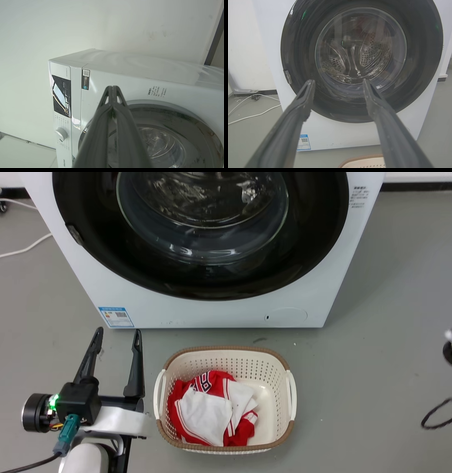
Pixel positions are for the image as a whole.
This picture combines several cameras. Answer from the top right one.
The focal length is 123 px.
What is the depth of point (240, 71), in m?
1.013
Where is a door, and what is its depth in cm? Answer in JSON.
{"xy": [422, 51], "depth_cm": 37.8}
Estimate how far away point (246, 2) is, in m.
0.790
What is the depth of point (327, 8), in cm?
33.2
